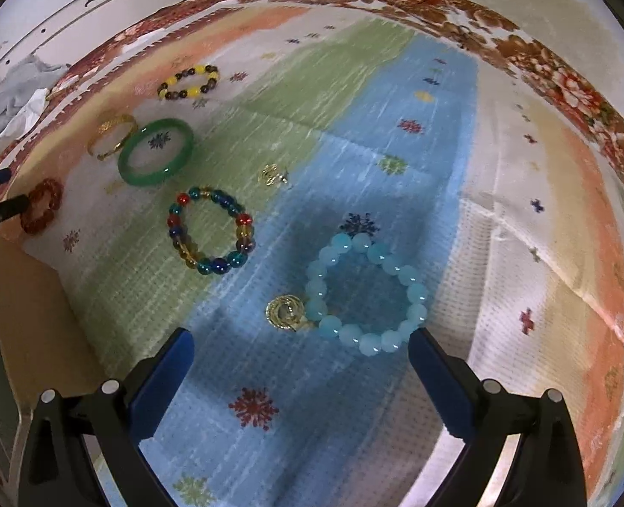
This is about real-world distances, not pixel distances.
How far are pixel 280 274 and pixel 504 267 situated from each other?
0.152 m

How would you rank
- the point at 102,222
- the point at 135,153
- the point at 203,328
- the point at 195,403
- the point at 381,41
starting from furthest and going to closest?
the point at 381,41, the point at 135,153, the point at 102,222, the point at 203,328, the point at 195,403

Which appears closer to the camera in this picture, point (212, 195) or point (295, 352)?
point (295, 352)

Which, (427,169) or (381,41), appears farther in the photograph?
(381,41)

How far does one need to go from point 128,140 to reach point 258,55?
0.192m

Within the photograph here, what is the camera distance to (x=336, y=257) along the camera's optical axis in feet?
0.490

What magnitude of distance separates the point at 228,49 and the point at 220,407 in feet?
1.340

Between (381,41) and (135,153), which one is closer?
(135,153)

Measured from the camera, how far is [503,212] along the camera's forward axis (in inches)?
6.60

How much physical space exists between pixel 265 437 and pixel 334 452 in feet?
0.112

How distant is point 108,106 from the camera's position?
0.229 meters

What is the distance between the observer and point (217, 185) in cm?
17.2

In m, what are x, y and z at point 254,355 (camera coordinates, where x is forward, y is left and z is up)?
(0.124, 0.029, -0.052)

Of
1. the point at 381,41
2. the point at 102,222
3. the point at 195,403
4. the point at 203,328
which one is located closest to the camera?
the point at 195,403

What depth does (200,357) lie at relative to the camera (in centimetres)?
12.2

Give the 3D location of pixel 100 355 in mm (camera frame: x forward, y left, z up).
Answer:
(114, 131, -63)

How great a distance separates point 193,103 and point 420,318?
0.272 meters

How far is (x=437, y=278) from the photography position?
0.144 metres

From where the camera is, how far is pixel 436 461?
0.095 meters

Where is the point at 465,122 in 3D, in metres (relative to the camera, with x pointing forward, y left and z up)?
(0.212, -0.159, 0.135)

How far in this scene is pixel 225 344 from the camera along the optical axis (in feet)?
0.415

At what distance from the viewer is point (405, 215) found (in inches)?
6.37

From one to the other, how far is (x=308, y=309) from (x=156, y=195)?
0.140m
